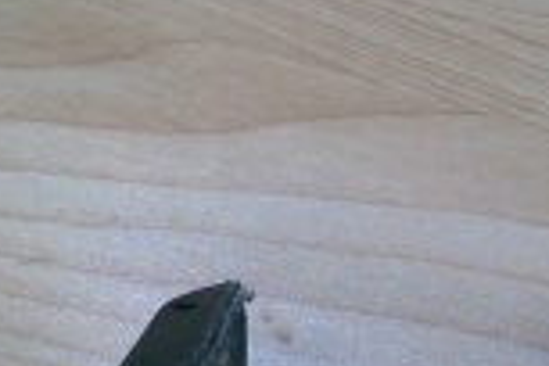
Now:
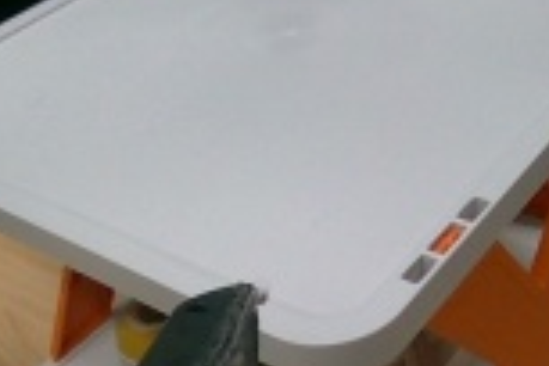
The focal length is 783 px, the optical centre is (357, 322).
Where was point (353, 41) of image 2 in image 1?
out of view
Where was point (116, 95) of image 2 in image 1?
out of view
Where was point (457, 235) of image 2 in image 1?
out of view
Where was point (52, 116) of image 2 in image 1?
out of view
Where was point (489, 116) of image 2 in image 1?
out of view
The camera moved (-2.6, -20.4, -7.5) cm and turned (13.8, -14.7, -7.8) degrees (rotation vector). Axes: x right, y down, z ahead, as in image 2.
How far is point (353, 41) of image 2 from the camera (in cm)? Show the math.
In image 1: out of view, so can't triangulate
Estimated depth ≈ 28.9 cm
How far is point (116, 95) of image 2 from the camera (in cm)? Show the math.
In image 1: out of view, so can't triangulate
Estimated depth ≈ 28.0 cm
